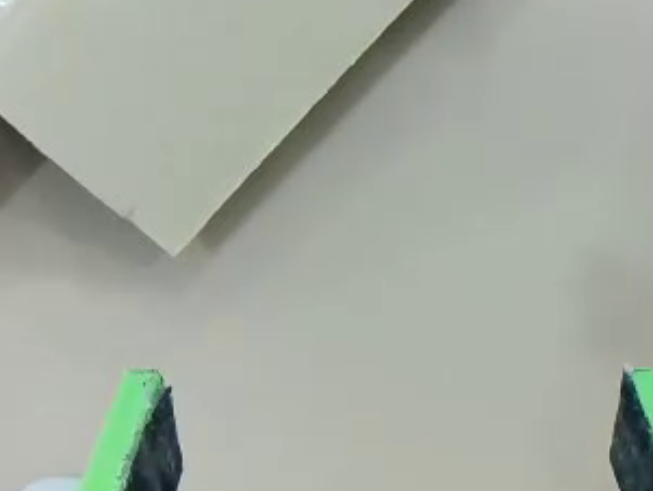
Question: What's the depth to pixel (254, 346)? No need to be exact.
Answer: around 37 centimetres

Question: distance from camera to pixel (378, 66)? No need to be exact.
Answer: around 37 centimetres

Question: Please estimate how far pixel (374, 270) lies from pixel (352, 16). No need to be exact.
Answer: around 12 centimetres

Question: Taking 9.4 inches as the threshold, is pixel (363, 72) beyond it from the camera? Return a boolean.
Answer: true

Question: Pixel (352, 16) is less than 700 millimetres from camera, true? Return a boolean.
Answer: true

